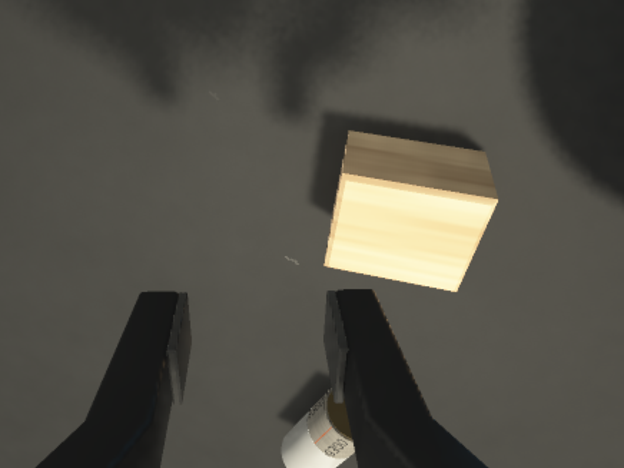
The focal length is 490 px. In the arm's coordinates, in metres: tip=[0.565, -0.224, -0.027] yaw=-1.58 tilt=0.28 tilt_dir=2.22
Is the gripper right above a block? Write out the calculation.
Block: pixel (410, 209)
Where the gripper would land: (305, 144)
Gap right in the image ~ 0.031 m
Gap up in the image ~ -0.002 m
Image right, in the arm's axes = (cos(yaw), sin(yaw)) = (cos(-1.58), sin(-1.58)) = (-0.009, -1.000)
Image up, in the arm's axes = (-sin(yaw), cos(yaw)) = (1.000, -0.009)
Move = gap right * image right + gap up * image up = 0.031 * (-0.009, -1.000) + (-0.002) * (1.000, -0.009) = (-0.002, -0.031) m
Target = tip + move = (0.565, -0.224) + (-0.002, -0.031) = (0.563, -0.255) m
Length of the move = sqrt((-0.002)**2 + (-0.031)**2) = 0.031 m
Lined up (within 0.02 m)? 0.031 >= 0.02, so no
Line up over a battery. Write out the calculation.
Battery: pixel (318, 441)
Where the gripper would land: (305, 144)
Gap right in the image ~ 0.016 m
Gap up in the image ~ -0.135 m
Image right, in the arm's axes = (cos(yaw), sin(yaw)) = (cos(-1.58), sin(-1.58)) = (-0.009, -1.000)
Image up, in the arm's axes = (-sin(yaw), cos(yaw)) = (1.000, -0.009)
Move = gap right * image right + gap up * image up = 0.016 * (-0.009, -1.000) + (-0.135) * (1.000, -0.009) = (-0.135, -0.015) m
Target = tip + move = (0.565, -0.224) + (-0.135, -0.015) = (0.430, -0.239) m
Length of the move = sqrt((-0.135)**2 + (-0.015)**2) = 0.136 m
Already lined up (within 0.02 m)? 0.136 >= 0.02, so no
